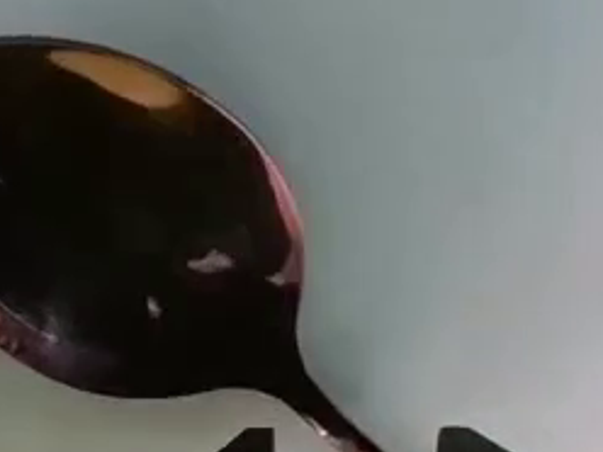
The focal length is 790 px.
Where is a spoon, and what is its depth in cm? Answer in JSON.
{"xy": [91, 195], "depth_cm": 10.4}
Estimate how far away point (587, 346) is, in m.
0.129
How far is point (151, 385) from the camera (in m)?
0.116
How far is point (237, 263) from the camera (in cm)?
11.1
